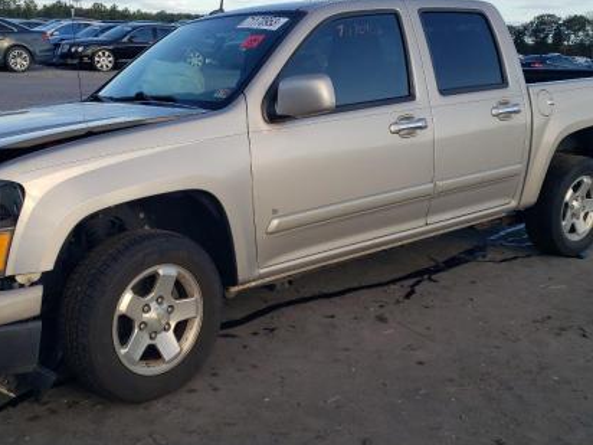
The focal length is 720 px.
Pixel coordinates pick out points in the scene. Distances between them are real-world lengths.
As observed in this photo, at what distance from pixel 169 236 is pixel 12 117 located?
49.1 inches

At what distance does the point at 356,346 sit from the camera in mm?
3914

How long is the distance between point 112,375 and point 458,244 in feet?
11.4

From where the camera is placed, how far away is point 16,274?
2.87m

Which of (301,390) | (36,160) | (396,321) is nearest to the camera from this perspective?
(36,160)

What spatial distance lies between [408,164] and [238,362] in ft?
4.94

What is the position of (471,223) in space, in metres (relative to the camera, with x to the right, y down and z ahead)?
(1.17, 0.01, 4.86)

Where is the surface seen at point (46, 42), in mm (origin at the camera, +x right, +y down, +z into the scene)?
(-7318, -5272, 20618)

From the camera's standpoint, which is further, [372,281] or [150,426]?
[372,281]

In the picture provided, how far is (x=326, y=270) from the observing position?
5118mm

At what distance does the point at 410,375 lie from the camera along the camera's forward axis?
142 inches

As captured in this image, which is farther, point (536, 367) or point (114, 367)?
point (536, 367)

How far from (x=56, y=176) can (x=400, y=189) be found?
2063 millimetres

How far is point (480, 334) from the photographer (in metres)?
4.10

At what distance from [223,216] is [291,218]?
40 cm

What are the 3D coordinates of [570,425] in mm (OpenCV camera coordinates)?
(1189, 880, 3175)

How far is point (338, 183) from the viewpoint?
3.88 m

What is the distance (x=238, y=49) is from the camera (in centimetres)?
396

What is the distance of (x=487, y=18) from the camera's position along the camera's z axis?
16.2 ft

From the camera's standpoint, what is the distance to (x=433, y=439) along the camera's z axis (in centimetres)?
304

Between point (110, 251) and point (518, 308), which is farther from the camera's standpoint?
point (518, 308)

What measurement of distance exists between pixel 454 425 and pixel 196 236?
155 centimetres

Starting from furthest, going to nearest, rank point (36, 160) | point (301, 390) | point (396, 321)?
1. point (396, 321)
2. point (301, 390)
3. point (36, 160)
